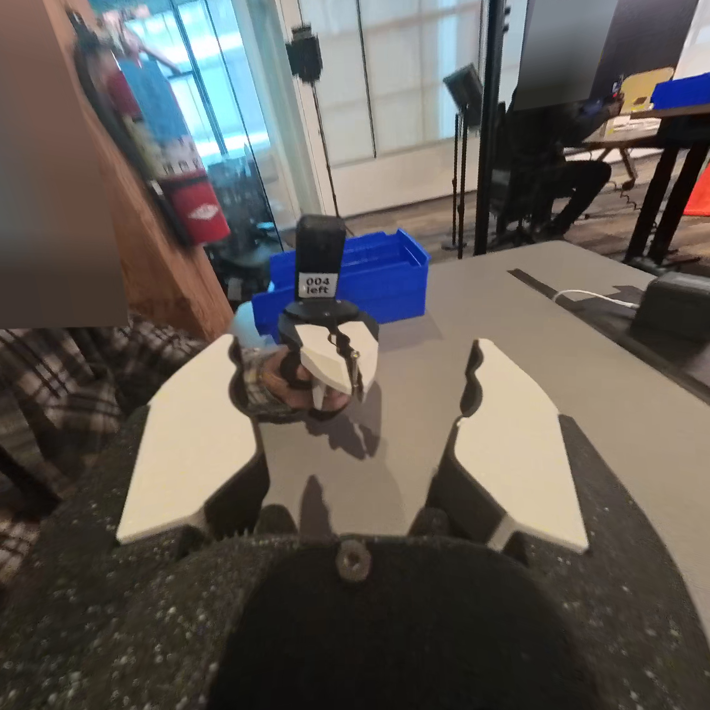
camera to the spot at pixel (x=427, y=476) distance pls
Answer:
11 inches
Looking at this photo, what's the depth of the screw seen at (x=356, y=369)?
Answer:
8 inches
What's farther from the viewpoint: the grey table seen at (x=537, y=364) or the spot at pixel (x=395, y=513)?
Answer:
The grey table seen at (x=537, y=364)
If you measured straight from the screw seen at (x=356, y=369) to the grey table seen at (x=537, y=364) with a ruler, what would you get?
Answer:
11 inches
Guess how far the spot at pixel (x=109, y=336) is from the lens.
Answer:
14 inches
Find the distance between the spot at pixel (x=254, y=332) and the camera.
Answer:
23 inches
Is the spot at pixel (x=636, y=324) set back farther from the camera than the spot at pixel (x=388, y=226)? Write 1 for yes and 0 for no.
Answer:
0
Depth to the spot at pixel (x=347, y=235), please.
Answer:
141 inches
